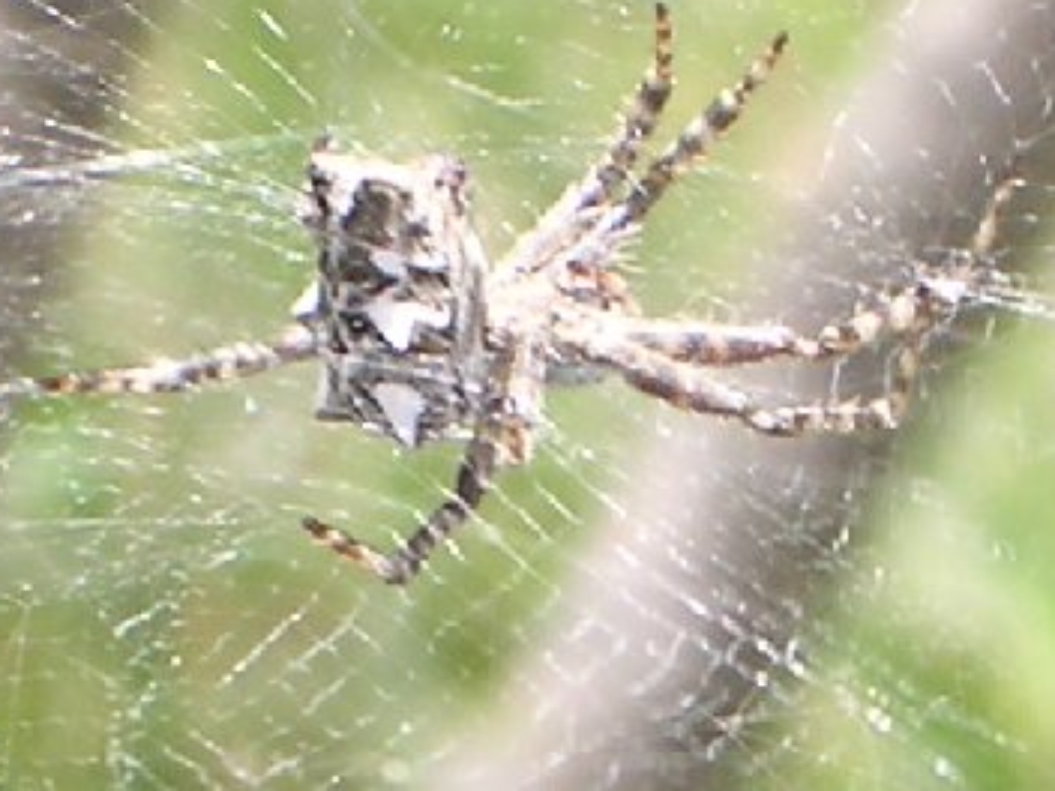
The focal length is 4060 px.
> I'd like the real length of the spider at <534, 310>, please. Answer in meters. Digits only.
0.040
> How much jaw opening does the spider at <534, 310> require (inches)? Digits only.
0.8
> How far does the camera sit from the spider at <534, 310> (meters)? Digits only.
0.171
